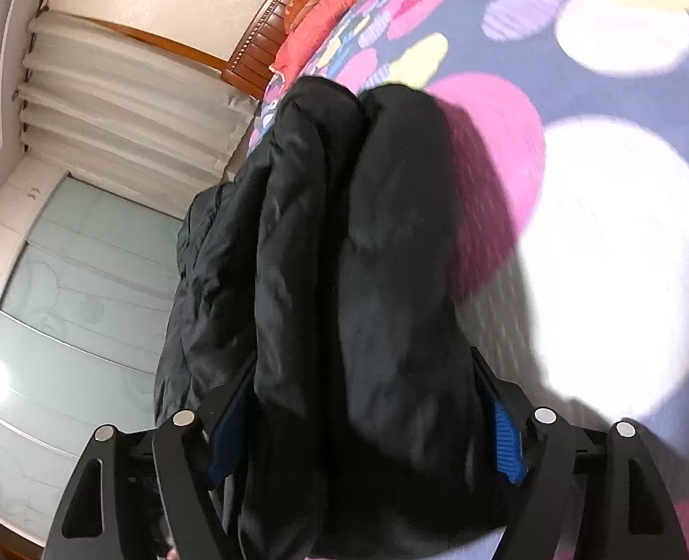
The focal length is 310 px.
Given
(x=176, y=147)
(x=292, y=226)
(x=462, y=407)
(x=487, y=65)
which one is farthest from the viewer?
(x=176, y=147)

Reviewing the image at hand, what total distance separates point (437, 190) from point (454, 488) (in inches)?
4.31

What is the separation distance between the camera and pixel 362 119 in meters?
0.142

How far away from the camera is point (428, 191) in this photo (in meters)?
0.116

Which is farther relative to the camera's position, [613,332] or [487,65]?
[487,65]

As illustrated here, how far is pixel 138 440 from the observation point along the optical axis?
0.215ft

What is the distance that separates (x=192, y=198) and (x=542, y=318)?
257.4cm

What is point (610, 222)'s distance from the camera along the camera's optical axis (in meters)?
0.073

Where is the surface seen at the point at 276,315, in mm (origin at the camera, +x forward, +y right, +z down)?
(101, -23, 12)

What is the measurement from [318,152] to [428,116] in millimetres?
60

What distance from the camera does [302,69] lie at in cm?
102.9

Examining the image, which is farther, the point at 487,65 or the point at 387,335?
the point at 487,65

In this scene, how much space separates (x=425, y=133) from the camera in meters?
0.128

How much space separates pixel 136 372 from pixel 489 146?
2.384m

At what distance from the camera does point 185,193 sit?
215.1 centimetres

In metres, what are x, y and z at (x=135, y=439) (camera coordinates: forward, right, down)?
(0.065, -0.061, 0.046)

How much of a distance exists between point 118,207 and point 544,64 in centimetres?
291.7

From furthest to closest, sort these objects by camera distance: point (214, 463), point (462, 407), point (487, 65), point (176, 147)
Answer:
point (176, 147) → point (487, 65) → point (462, 407) → point (214, 463)

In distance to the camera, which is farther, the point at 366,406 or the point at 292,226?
the point at 292,226

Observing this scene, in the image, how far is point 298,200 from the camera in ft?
0.380

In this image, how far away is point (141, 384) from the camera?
1755 millimetres

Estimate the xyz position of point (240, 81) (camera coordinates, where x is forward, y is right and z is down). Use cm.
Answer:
(148.0, -63.9, -116.6)

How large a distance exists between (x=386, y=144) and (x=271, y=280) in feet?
0.244
